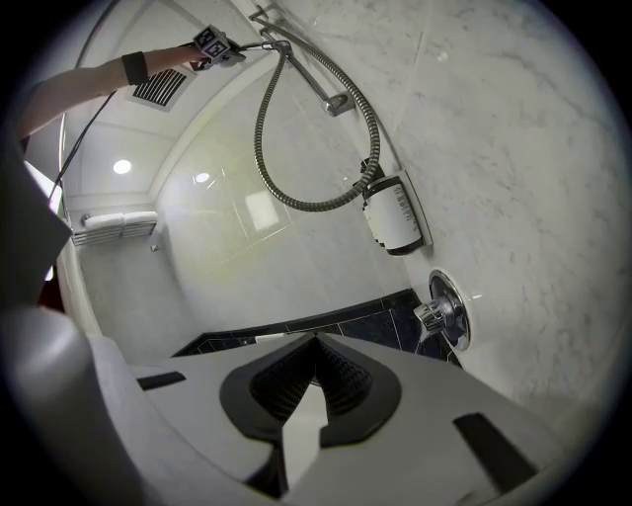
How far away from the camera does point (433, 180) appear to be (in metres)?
0.136

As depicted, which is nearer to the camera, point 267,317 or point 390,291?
point 390,291

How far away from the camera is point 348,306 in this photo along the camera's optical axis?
0.594 m

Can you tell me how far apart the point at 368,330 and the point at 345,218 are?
18.88 inches

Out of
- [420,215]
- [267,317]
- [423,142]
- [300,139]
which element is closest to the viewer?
[423,142]

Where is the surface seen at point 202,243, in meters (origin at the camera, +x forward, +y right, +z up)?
(0.740, -0.664, 0.078)

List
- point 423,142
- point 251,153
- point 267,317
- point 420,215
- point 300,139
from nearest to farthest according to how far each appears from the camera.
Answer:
point 423,142 < point 420,215 < point 300,139 < point 251,153 < point 267,317

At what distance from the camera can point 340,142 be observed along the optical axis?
45.7 cm

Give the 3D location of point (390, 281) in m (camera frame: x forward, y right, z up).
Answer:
(0.526, 0.274, -0.090)

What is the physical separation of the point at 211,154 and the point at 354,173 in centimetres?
74.3

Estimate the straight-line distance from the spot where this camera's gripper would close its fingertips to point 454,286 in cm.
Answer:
21.1

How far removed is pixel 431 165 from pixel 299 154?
1.682 ft

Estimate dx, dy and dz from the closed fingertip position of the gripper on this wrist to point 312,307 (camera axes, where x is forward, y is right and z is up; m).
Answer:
(0.532, -0.015, -0.171)

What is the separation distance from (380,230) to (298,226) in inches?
15.24

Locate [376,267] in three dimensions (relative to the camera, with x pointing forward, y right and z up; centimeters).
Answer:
(52.8, 21.8, -3.8)

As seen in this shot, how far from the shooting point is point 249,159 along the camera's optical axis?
55.7 centimetres

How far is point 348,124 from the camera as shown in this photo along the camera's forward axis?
1.206 ft

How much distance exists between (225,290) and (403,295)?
89.1 centimetres

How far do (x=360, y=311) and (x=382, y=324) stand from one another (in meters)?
0.115

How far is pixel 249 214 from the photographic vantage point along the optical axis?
61.5cm

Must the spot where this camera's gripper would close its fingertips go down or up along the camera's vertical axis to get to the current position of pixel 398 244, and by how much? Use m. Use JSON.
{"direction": "up", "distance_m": 0.072}

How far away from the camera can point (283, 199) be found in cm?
21.9

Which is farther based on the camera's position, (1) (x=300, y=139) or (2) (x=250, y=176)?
(2) (x=250, y=176)

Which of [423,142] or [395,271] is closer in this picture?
[423,142]

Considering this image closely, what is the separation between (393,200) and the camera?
195 mm

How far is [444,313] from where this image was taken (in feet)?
0.623

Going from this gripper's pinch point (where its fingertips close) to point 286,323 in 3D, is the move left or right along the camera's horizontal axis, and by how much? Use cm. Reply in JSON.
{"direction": "left", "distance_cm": 14.5}
